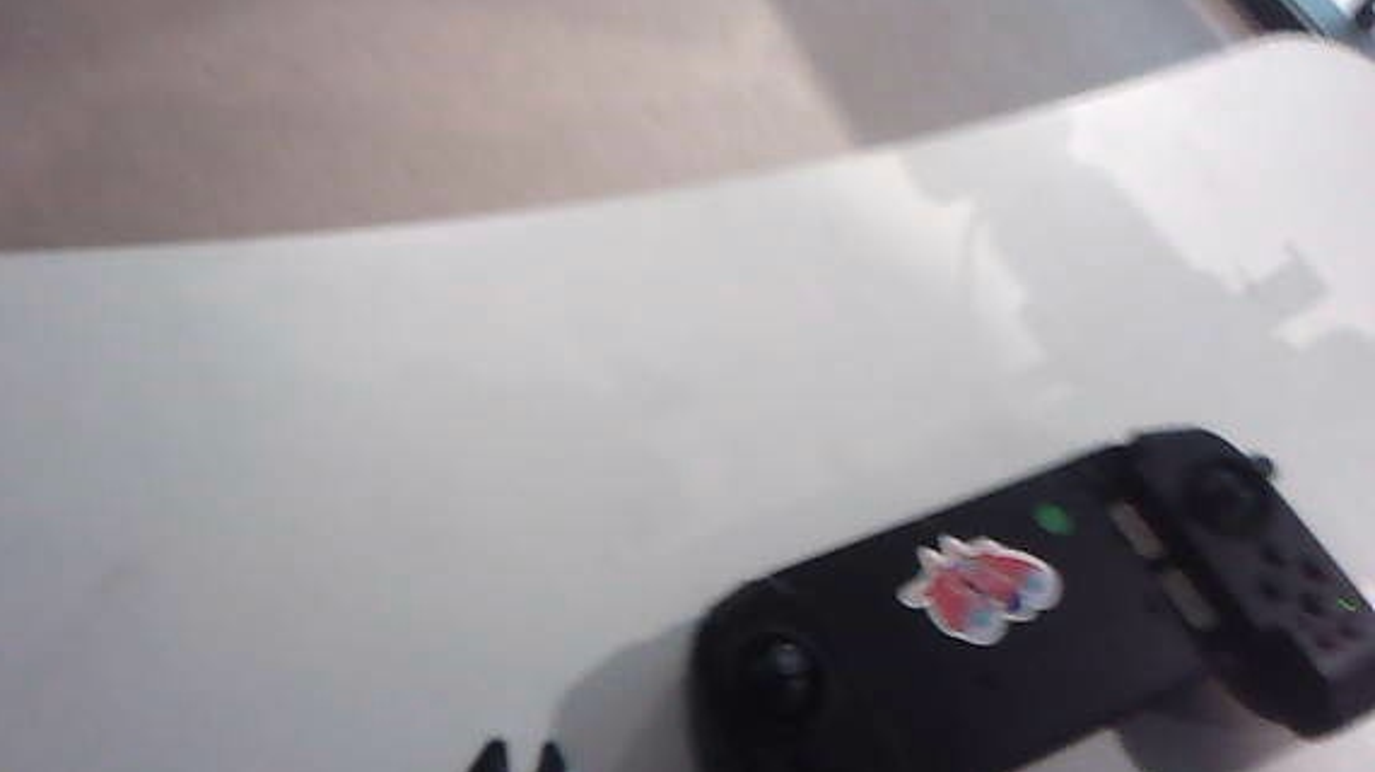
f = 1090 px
How wide is the reddish sticker, for grasping purposes (centimetres)?
Answer:
Roughly 3.9 centimetres.
